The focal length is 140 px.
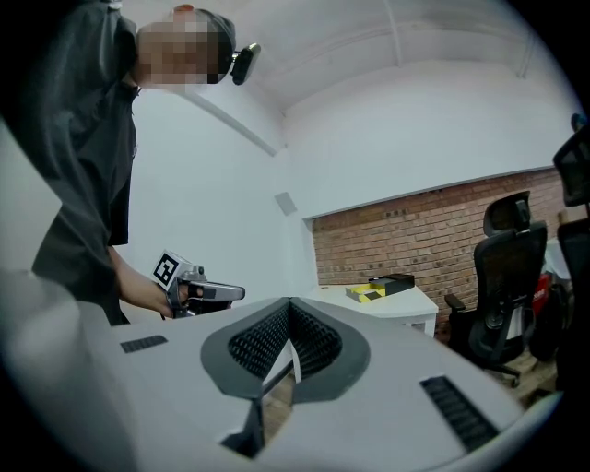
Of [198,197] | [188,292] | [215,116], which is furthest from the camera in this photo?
[215,116]

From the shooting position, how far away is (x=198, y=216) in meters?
0.701

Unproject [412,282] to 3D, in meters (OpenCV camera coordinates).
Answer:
(0.783, 0.334, 0.735)

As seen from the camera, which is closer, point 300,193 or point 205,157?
point 205,157

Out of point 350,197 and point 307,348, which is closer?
point 307,348

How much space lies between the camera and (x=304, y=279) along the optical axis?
1.193 metres

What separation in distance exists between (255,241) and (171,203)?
1.985ft

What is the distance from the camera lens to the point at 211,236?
0.748 metres

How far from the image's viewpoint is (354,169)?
1.119 metres

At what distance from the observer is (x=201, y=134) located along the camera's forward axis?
750 mm

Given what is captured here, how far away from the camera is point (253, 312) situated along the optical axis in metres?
0.081

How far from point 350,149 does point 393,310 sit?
4.287 ft

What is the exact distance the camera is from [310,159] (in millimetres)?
1363

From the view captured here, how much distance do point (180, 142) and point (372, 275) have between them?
1732 mm

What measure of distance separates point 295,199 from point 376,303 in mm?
1070

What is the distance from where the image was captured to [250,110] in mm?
1117

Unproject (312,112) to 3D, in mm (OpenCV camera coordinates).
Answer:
(216, -1530, 1431)

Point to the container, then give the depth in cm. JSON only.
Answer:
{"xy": [380, 288], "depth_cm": 78.5}
